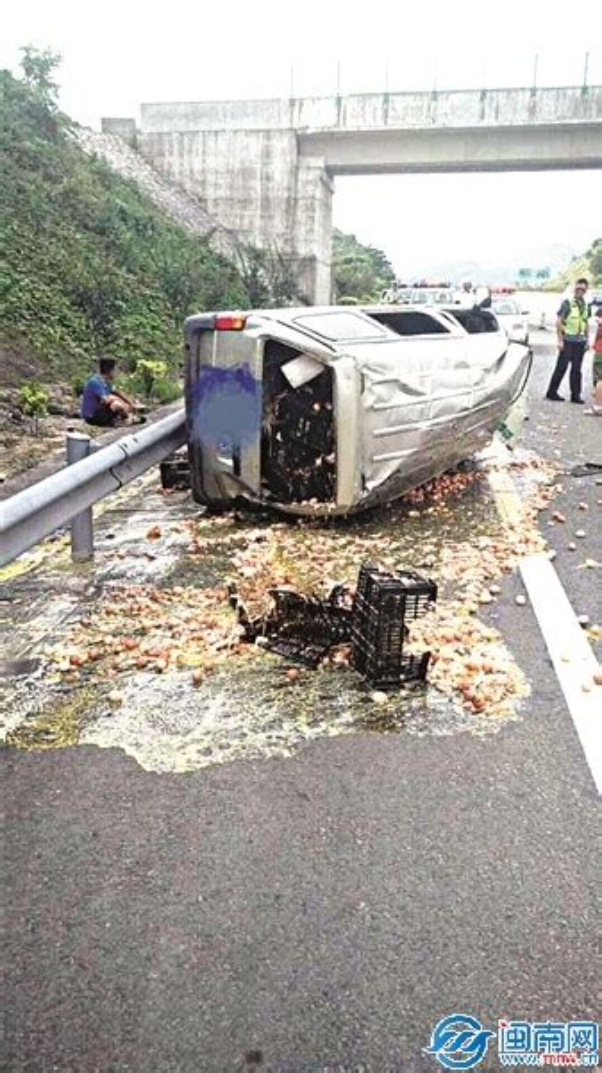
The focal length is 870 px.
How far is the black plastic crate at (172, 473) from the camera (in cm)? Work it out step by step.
Opposite edges: (175, 453), (175, 489)
True size ~ 33.7 cm
Size in the image = 489 - 453 = 36 px
Distance = focal length * true size / size in the image = 870 * 33.7 / 36 = 814.4 cm
